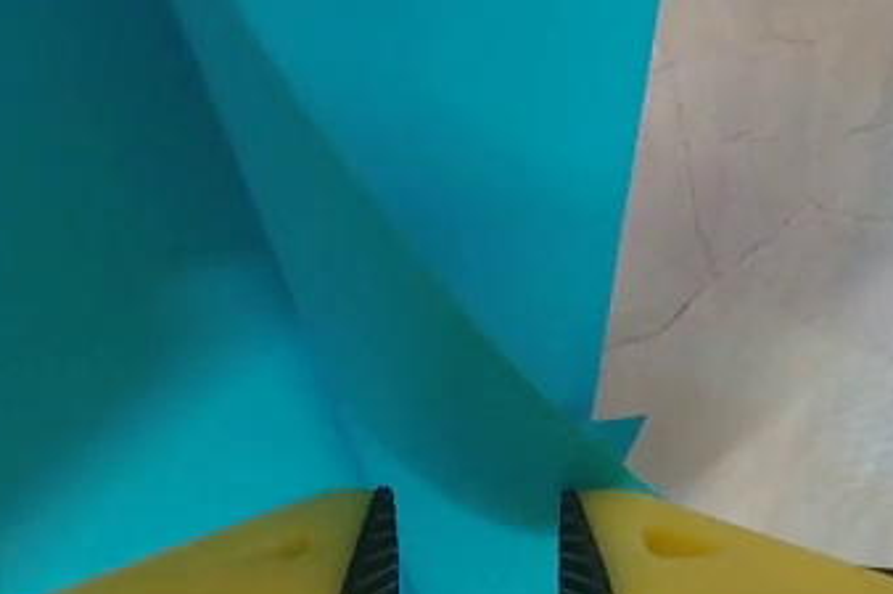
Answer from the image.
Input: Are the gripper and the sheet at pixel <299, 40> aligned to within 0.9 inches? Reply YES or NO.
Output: NO
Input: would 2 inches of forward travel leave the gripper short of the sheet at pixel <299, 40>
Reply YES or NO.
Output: NO
